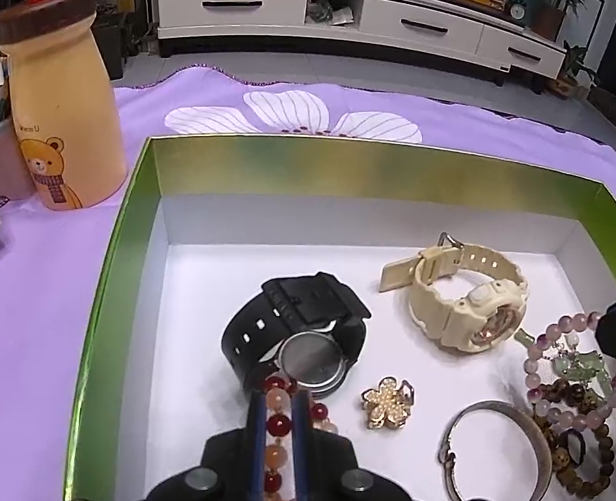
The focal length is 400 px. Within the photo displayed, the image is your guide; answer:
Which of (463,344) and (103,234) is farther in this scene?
(103,234)

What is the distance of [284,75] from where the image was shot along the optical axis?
1.461 metres

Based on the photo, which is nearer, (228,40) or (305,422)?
(305,422)

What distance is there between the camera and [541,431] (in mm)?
162

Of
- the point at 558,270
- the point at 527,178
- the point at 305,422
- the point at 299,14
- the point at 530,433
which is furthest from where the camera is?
the point at 299,14

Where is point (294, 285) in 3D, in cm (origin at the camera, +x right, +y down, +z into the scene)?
(-0.5, 1.2, 13.2)

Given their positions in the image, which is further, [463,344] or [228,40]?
[228,40]

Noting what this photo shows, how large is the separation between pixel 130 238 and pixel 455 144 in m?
0.312

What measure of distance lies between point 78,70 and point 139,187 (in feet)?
0.350

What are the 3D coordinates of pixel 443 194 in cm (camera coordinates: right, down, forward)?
(7.5, -3.2, 21.2)

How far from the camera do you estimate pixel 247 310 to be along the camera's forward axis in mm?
129

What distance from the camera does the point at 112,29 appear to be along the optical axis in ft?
3.983

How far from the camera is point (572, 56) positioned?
1890 mm

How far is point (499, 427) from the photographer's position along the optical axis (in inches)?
6.66

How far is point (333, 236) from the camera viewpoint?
0.227m

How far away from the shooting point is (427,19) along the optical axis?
1.541 meters

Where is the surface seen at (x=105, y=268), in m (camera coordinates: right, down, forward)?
(-0.064, 0.005, 0.116)

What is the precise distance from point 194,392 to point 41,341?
0.087 m

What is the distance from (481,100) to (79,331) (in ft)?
6.184

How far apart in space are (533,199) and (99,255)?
262mm

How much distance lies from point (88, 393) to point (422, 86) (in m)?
1.773

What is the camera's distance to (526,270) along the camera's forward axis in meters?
0.246

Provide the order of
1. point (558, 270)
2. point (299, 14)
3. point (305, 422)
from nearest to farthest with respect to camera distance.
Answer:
point (305, 422) → point (558, 270) → point (299, 14)
